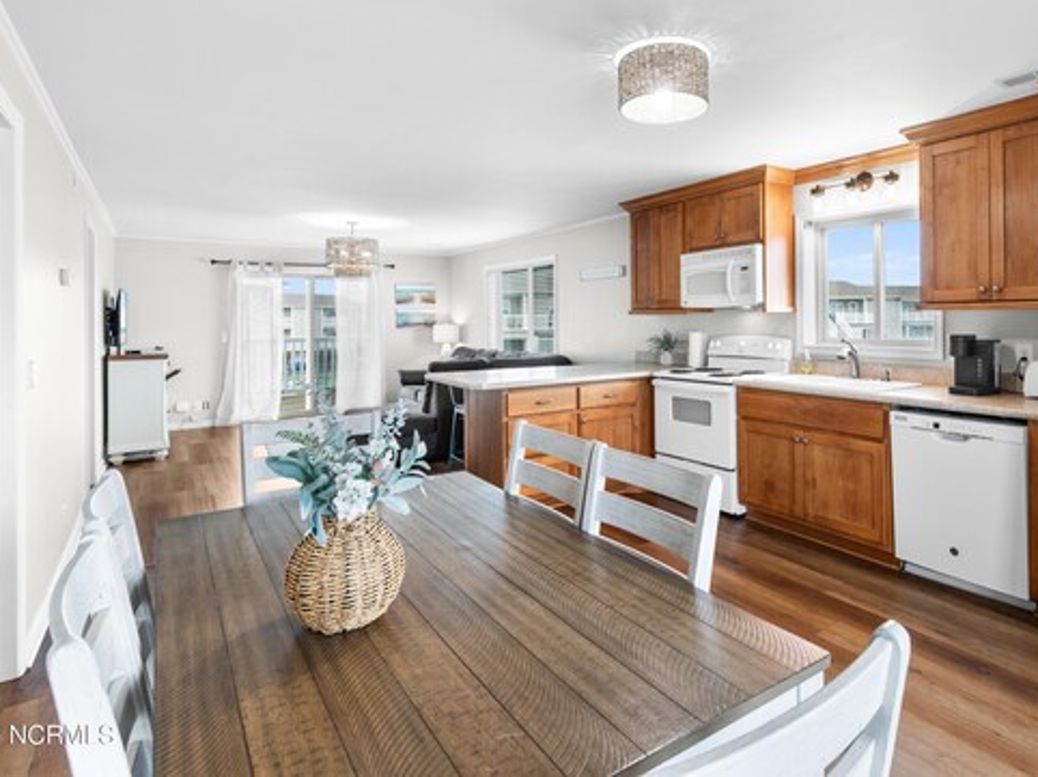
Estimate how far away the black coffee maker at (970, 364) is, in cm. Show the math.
Endpoints: (973, 334), (973, 395)
Actual span ≈ 30.2 cm
Apparent span = 395 − 334 = 61 px
Focal length ≈ 640 px
Depth = focal length × actual span / apparent span = 640 × 30.2 / 61 = 316.9 cm
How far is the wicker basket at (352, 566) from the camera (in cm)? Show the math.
Endpoints: (335, 520), (335, 634)
Actual span ≈ 19.4 cm
Apparent span = 634 − 520 = 114 px
Depth = focal length × actual span / apparent span = 640 × 19.4 / 114 = 108.9 cm
